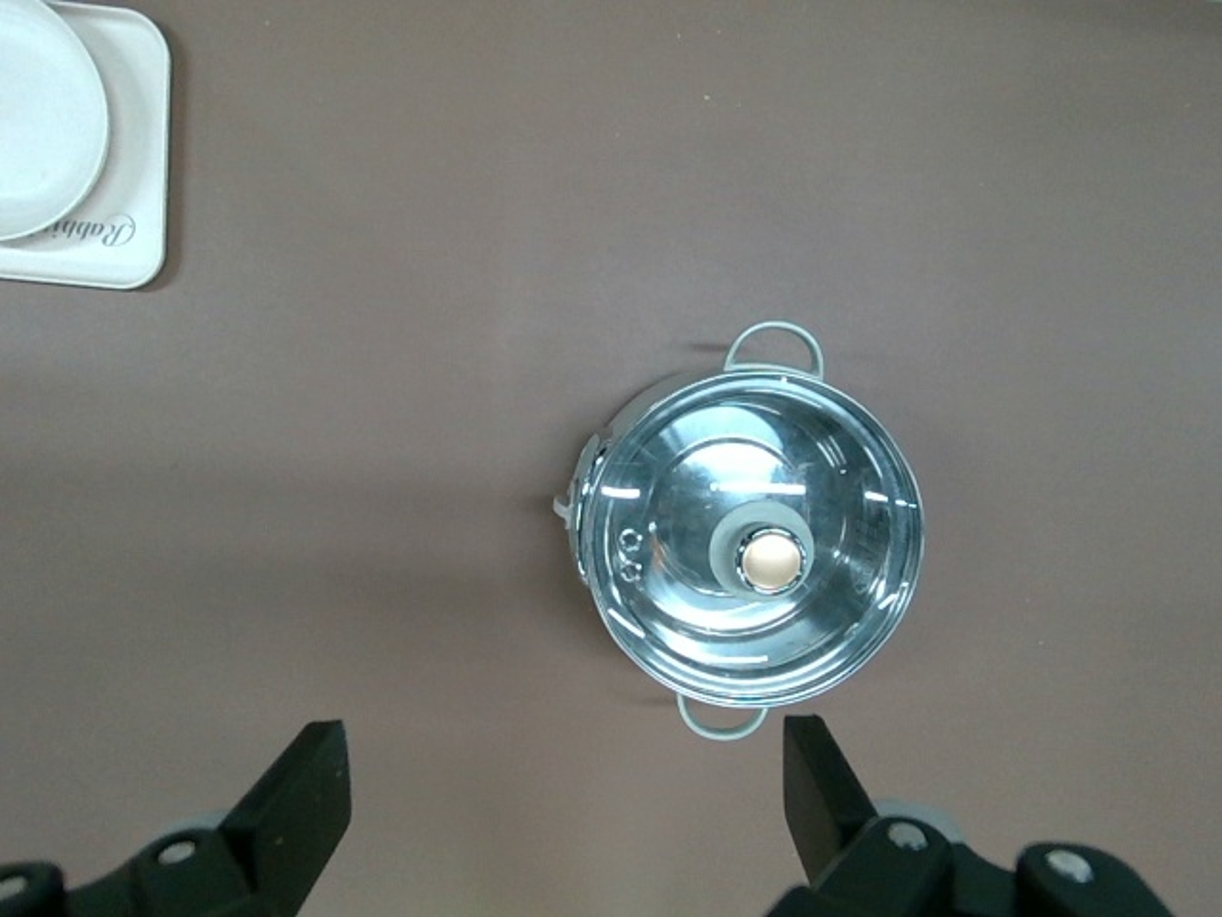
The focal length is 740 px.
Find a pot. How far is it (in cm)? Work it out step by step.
Position in the image: (739, 514)
Opposite edges: (605, 621), (892, 442)
Apparent span = √((892 − 605)² + (621 − 442)²) = 338 px
Physical span ≈ 23.8 cm
Depth = focal length × physical span ÷ apparent span = 740 × 23.8 ÷ 338 = 52.1 cm
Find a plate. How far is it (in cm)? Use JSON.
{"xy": [52, 96], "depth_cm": 59.6}
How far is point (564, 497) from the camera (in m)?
0.61
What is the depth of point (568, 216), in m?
0.62
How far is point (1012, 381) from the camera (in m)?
0.65
